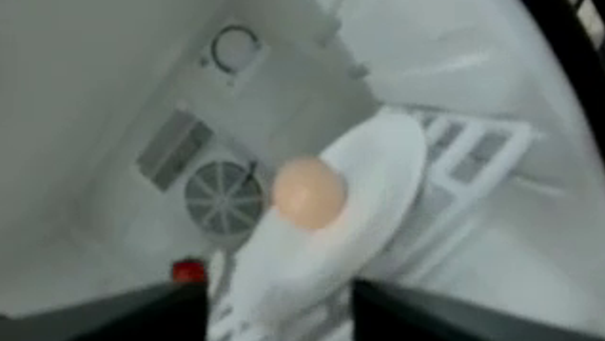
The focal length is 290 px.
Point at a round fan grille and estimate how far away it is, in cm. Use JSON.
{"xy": [223, 199], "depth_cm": 28.2}
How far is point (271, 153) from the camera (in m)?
0.280
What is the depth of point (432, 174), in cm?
11.9
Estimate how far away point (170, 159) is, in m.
0.286
